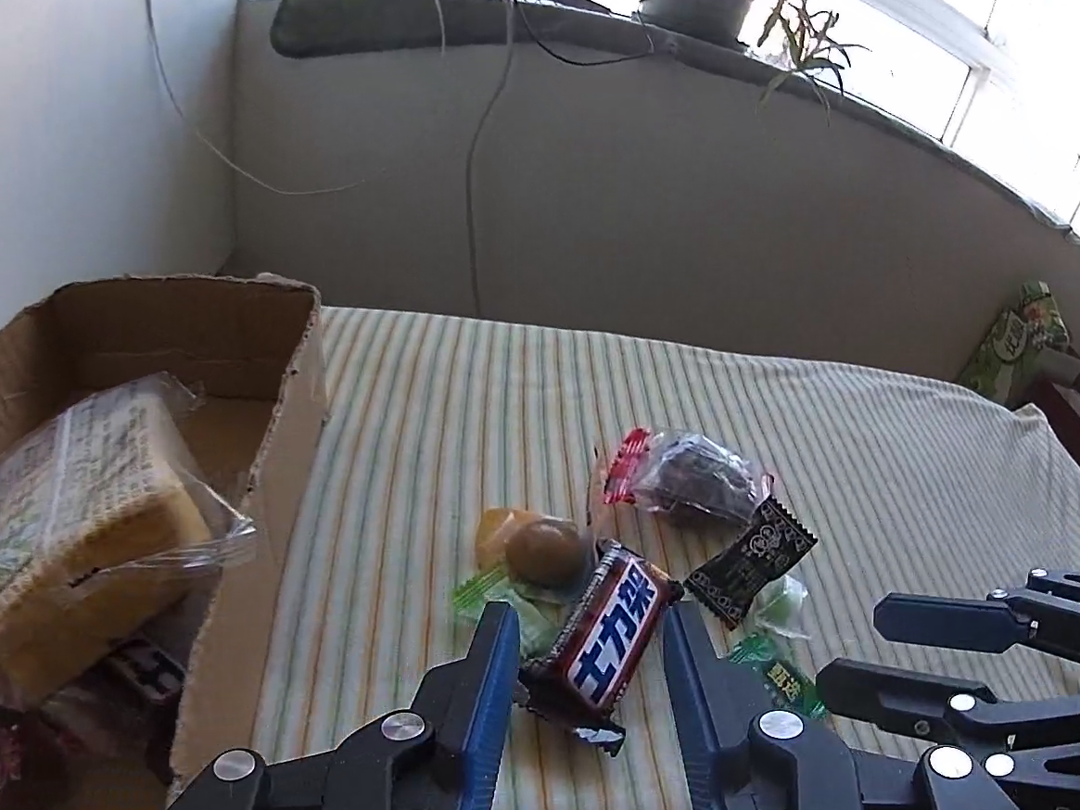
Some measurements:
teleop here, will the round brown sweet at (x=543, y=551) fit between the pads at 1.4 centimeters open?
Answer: no
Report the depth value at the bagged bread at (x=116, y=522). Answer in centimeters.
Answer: 9.8 centimeters
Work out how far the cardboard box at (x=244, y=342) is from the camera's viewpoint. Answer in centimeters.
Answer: 21.4 centimeters
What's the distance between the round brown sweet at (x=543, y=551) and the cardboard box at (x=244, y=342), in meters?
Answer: 0.161 meters
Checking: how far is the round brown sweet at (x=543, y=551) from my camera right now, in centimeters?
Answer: 20.4 centimeters
